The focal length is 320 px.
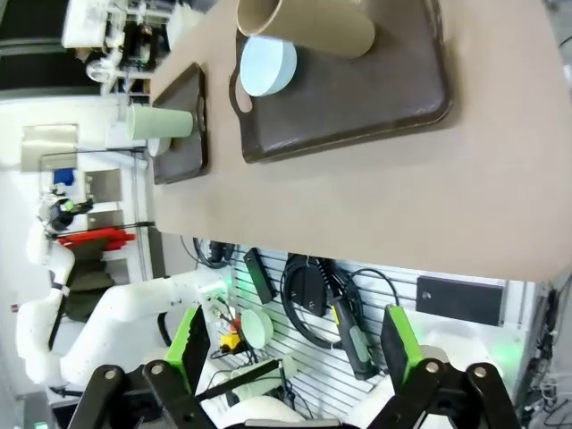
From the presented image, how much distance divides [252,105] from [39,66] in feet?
14.016

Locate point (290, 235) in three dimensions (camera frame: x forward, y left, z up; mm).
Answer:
(538, -1, -23)

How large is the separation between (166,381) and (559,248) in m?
0.333

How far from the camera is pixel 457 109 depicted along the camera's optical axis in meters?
0.302

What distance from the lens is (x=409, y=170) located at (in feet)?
1.182

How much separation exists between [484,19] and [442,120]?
0.129 meters

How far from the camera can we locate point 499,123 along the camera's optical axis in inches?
10.61

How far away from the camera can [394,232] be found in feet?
1.270

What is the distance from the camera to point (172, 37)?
2.387m

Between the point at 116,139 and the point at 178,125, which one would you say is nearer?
the point at 178,125

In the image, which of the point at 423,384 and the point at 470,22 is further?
the point at 470,22

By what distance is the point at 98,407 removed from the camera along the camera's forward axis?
0.069 meters

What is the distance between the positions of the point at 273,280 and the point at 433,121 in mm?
616

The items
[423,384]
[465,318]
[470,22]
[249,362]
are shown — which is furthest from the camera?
[249,362]

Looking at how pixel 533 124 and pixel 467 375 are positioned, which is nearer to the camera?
pixel 467 375

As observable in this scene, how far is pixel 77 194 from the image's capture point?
3360 millimetres

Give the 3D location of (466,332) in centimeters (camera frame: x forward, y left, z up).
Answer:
(43.7, -27.6, -17.4)

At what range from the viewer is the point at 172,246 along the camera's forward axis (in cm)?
350.3

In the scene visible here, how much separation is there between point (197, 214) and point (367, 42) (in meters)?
0.606

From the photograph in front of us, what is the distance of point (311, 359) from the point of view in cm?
75.6

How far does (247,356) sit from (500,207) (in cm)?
84.5

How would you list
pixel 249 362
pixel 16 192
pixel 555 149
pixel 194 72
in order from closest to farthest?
pixel 555 149 → pixel 194 72 → pixel 249 362 → pixel 16 192

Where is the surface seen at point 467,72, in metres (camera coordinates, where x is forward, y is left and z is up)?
(0.284, -0.189, 0.159)
